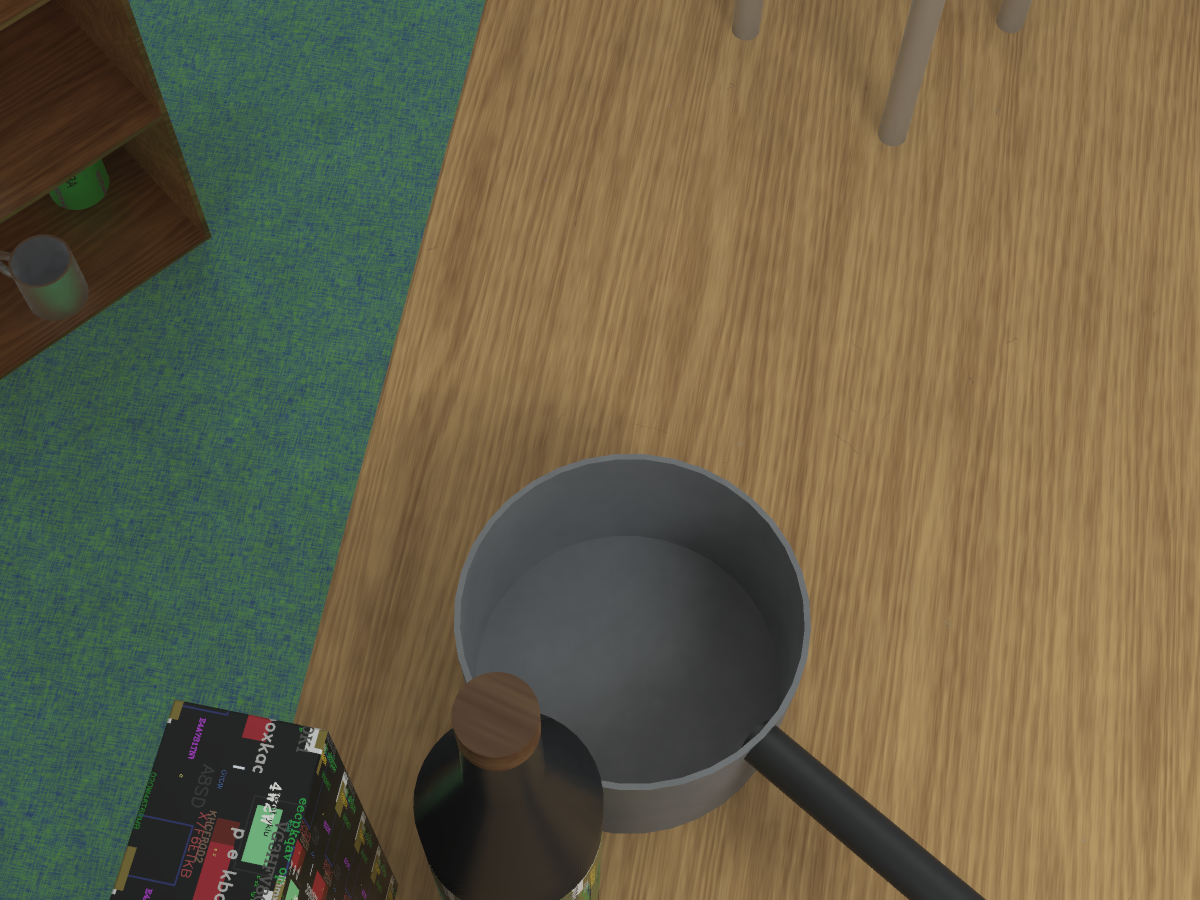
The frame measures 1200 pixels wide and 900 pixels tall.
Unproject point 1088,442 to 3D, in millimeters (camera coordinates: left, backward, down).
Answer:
(-275, -966, -4)

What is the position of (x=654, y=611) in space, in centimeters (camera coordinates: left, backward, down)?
(-2.9, -91.4, 8.6)

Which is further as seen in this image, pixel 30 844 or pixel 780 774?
pixel 30 844

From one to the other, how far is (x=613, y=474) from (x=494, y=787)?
28.2cm

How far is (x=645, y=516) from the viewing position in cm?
91.0

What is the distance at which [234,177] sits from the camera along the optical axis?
213.4 cm

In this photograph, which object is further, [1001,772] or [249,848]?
[1001,772]

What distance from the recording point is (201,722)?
61.5cm

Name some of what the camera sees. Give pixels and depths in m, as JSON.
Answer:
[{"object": "bottle", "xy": [509, 801], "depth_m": 0.626}]

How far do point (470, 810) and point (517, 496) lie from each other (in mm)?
232

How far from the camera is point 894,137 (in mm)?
1045

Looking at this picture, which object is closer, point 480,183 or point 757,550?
point 757,550

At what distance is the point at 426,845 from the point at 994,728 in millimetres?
350

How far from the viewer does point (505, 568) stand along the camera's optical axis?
0.89m

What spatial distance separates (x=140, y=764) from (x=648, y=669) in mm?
1063

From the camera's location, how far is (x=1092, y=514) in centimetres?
94.6

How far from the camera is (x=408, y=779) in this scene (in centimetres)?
87.7

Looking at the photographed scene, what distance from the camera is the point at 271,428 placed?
198.2 centimetres
